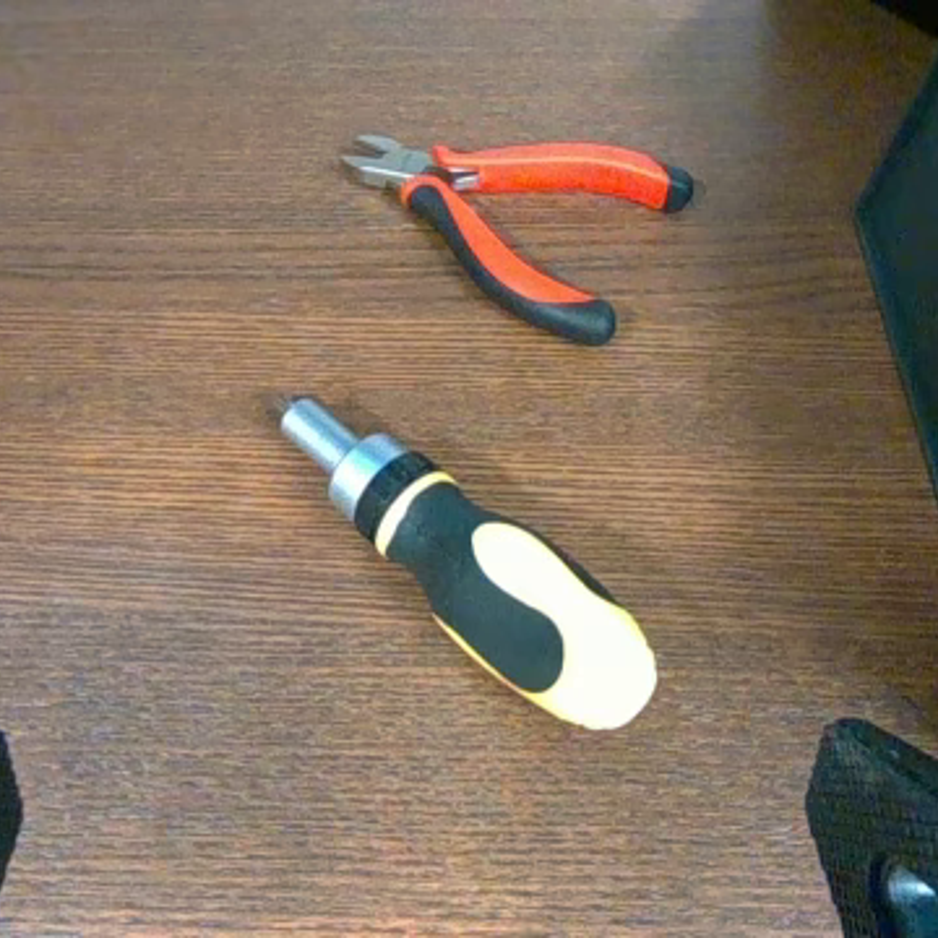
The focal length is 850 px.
- Is the yellow-and-black screwdriver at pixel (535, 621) on the gripper's line, within 2 centimeters?
- no
- Along the tool's pointing axis, how far past the tip is the yellow-and-black screwdriver? Answer in centimetres.
- 7.0 centimeters
